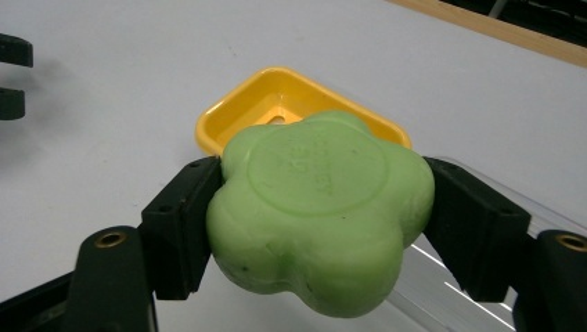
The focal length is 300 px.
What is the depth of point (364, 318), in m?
0.167
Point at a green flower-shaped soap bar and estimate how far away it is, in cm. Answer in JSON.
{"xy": [320, 205], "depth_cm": 7.1}
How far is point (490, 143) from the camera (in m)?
0.237
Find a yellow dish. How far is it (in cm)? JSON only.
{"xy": [277, 97], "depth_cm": 24.5}
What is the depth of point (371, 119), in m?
0.204
